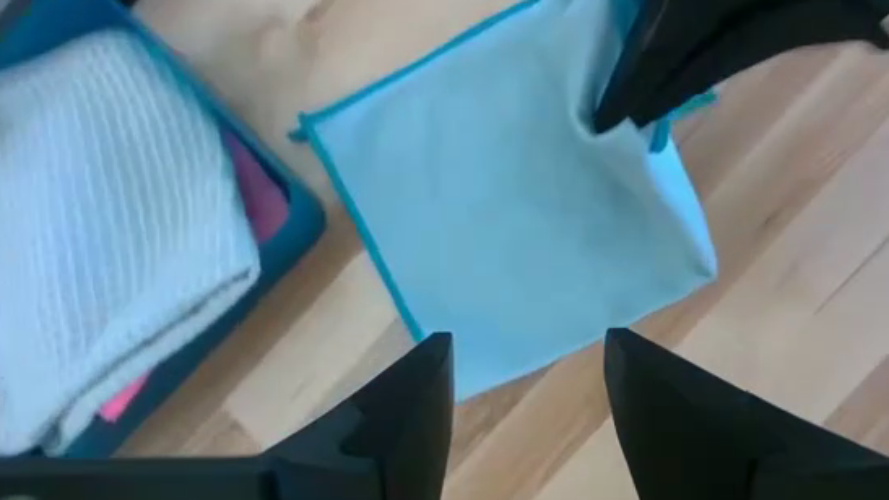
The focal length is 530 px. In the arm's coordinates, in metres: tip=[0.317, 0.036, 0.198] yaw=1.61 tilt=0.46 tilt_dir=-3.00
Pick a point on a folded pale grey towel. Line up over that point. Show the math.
Folded pale grey towel: pixel (83, 257)
Where the gripper would land: (515, 332)
Gap right in the image ~ -0.217 m
Gap up in the image ~ 0.040 m
Image right, in the arm's axes = (cos(yaw), sin(yaw)) = (cos(1.61), sin(1.61)) = (-0.039, 0.999)
Image up, in the arm's axes = (-sin(yaw), cos(yaw)) = (-0.999, -0.039)
Move = gap right * image right + gap up * image up = -0.217 * (-0.039, 0.999) + 0.040 * (-0.999, -0.039) = (-0.031, -0.218) m
Goal = tip + move = (0.317, 0.036) + (-0.031, -0.218) = (0.286, -0.182) m
Length of the move = sqrt((-0.031)**2 + (-0.218)**2) = 0.220 m
Lined up before the move (within 0.02 m)? 0.220 >= 0.02, so no
